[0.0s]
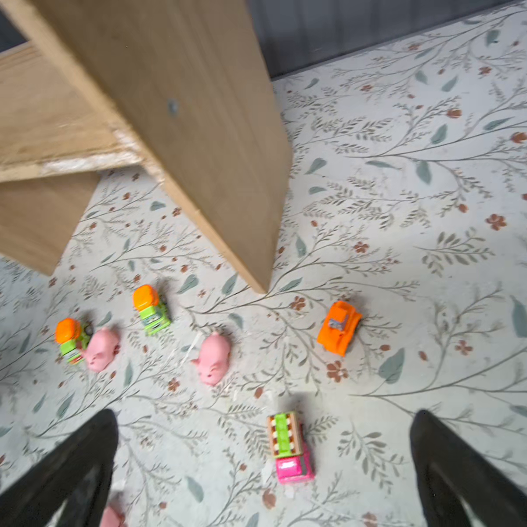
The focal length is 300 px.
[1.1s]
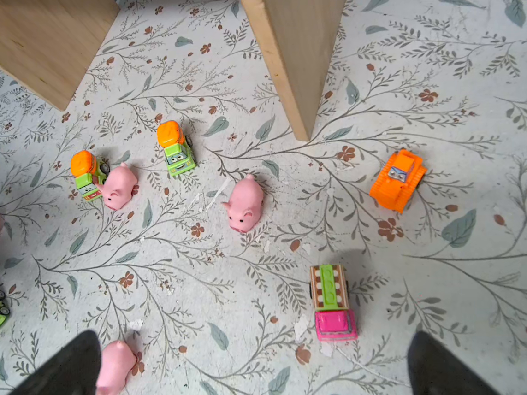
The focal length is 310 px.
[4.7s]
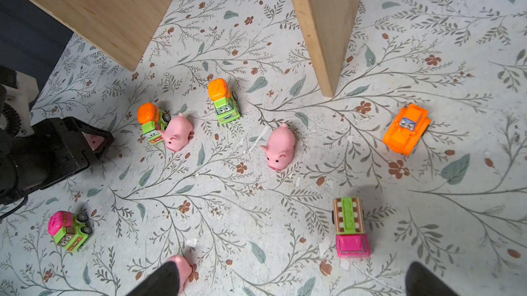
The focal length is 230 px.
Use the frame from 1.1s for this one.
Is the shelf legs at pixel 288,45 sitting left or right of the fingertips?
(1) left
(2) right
2
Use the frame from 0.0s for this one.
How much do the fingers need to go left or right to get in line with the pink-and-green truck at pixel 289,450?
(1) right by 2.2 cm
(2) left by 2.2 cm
1
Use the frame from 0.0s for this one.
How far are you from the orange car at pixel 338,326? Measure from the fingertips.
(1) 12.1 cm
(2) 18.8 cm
2
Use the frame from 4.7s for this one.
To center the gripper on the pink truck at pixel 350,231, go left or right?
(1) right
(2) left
1
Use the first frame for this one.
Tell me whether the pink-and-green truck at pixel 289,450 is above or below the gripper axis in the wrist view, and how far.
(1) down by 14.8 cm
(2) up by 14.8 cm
1
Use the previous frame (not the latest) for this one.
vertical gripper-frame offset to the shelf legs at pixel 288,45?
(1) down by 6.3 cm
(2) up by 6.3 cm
2
